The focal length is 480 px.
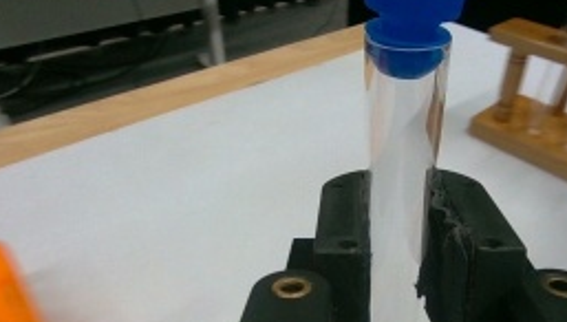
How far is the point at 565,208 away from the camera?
287 mm

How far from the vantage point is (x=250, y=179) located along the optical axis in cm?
33.1

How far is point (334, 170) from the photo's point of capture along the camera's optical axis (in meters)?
0.334

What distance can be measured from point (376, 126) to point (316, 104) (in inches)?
13.49

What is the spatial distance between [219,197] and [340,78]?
19.3 cm

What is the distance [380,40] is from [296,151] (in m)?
0.291

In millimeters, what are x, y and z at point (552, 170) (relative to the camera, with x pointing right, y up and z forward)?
(190, -6, 316)

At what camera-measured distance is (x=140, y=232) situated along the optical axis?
11.56 inches

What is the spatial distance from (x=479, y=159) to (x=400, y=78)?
0.976 feet

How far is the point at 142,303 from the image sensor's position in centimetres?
25.0

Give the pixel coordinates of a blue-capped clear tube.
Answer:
[404, 140]

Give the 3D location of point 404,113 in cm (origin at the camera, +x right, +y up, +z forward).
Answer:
(1.8, 0.7, 7.0)

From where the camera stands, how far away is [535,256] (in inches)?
10.04

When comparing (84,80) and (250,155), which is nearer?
(250,155)

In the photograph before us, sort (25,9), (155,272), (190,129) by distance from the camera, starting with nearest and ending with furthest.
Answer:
(155,272), (190,129), (25,9)

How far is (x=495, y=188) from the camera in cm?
30.8

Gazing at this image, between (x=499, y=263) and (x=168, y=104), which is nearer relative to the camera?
(x=499, y=263)

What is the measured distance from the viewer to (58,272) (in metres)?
0.272
